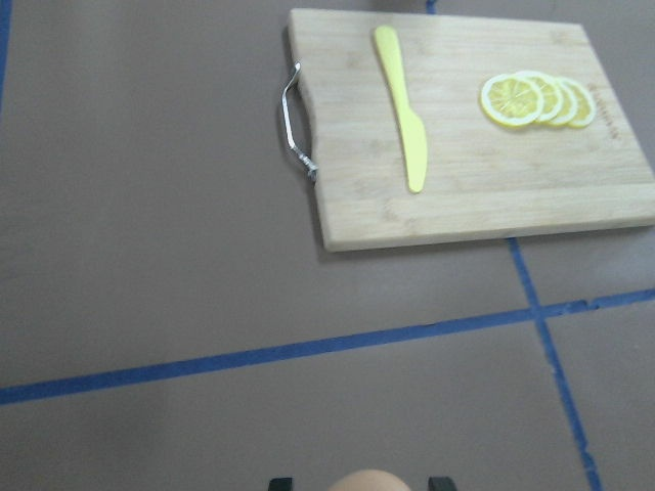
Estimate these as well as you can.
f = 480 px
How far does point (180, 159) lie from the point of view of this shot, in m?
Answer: around 0.373 metres
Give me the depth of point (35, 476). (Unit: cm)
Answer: around 27.1 centimetres
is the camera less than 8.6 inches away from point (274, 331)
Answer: no
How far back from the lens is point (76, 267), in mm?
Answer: around 323 millimetres
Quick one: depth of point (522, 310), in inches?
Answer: around 15.1 inches
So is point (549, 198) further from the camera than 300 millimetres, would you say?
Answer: yes
